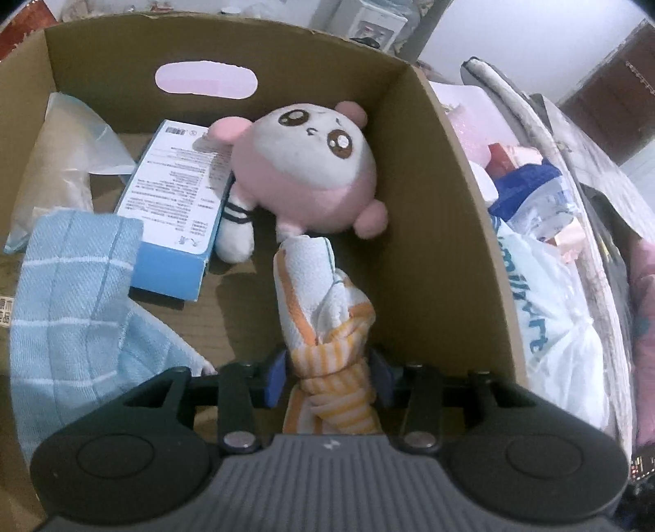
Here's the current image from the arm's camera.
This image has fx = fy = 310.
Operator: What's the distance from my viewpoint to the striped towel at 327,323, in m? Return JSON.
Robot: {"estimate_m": 0.128}
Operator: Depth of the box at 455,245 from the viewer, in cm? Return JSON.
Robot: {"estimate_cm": 13.0}
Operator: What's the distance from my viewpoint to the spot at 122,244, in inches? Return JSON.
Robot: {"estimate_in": 4.8}
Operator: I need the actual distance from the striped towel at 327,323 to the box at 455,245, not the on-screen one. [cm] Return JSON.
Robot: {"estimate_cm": 6.7}
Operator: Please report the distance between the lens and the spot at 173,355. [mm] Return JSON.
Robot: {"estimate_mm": 149}
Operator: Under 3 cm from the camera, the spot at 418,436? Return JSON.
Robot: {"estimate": false}
